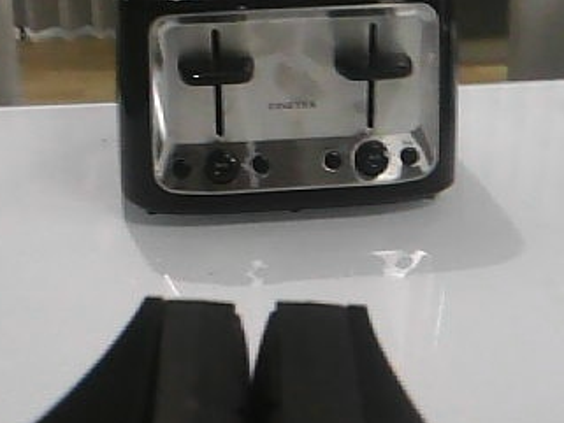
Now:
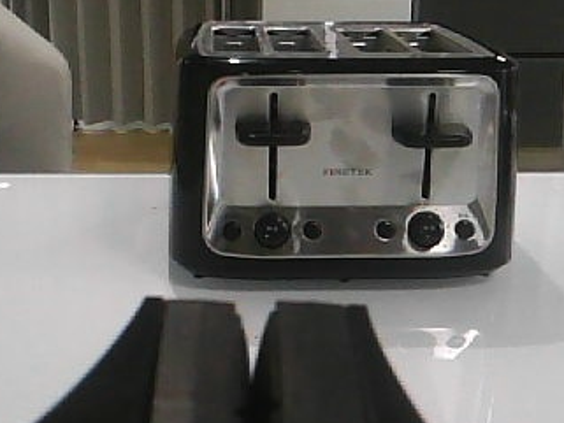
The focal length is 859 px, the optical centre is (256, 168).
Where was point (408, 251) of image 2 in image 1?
[356, 180]
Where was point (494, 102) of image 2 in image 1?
[434, 30]
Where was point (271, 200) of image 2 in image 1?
[219, 137]
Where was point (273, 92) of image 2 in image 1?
[214, 29]
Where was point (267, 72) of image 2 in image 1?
[207, 9]
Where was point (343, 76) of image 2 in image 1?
[284, 10]
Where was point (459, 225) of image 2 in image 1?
[404, 152]
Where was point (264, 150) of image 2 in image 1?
[209, 88]
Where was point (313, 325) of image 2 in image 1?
on the gripper
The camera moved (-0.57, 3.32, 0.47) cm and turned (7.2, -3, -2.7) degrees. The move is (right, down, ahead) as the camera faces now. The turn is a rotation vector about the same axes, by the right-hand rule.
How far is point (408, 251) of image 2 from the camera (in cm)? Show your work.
Match in image 1: (356, 180)
Lens distortion: small
Corrected for the turn = (356, 180) rotated by (-7.2, 3, 2.7) degrees = (400, 295)
Disparity in y = 295 - 251 = 44 px
Pixels from centre = 295 - 168 = 127 px
Depth = (focal length * move down - pixels from centre * move ahead) / disparity = (859 * 3.32 - 127 * 0.47) / 44 = (2851.88 - 59.69) / 44 = 2792.19 / 44 = 63.5 cm
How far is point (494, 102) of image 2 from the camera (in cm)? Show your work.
Match in image 1: (434, 30)
Lens distortion: small
Corrected for the turn = (434, 30) rotated by (-7.2, 3, 2.7) degrees = (483, 148)
Disparity in y = 148 - 102 = 46 px
Pixels from centre = 148 - 168 = -20 px
Depth = (focal length * move down - pixels from centre * move ahead) / disparity = (859 * 3.32 - (-20) * 0.47) / 46 = (2851.88 - (-9.4)) / 46 = 2861.28 / 46 = 62.2 cm
